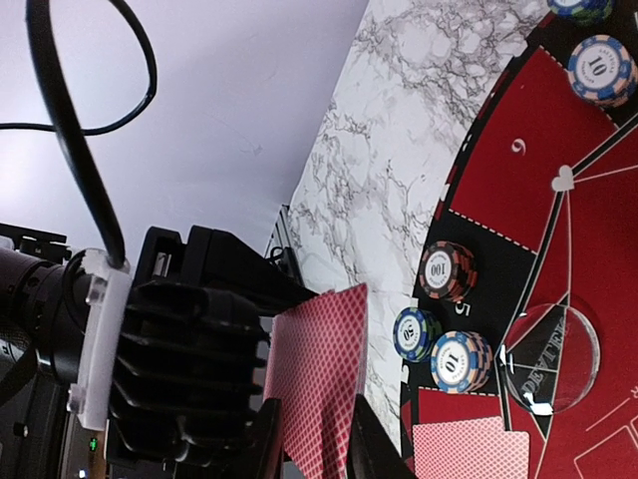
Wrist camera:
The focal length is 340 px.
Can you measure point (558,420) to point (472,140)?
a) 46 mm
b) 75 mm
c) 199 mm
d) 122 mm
c
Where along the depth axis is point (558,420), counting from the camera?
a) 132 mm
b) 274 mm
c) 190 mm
a
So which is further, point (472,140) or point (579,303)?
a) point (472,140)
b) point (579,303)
a
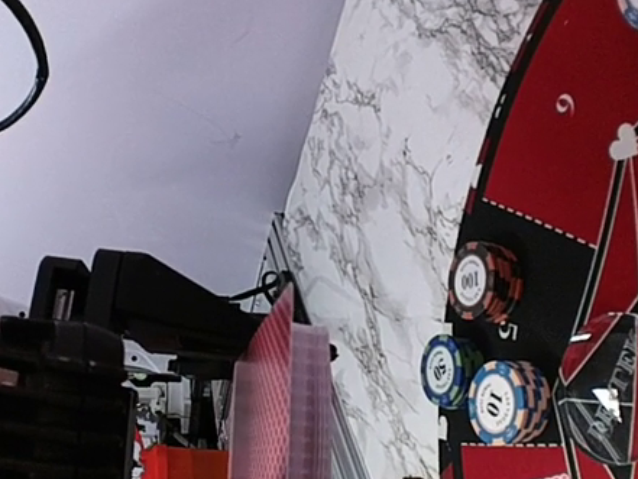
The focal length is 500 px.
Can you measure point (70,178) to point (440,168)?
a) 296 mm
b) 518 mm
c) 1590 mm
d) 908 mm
b
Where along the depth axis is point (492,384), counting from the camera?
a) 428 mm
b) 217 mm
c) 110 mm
b
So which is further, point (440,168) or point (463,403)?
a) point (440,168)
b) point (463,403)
a
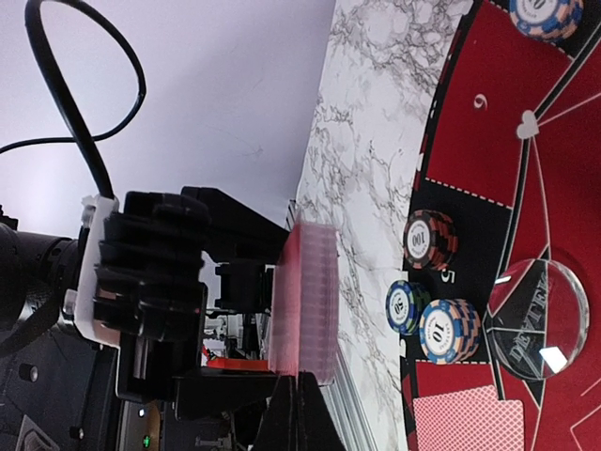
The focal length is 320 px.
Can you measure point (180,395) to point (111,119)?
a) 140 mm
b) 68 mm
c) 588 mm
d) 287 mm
c
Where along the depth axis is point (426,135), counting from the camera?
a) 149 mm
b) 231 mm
b
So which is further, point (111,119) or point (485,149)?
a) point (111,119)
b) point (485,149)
a
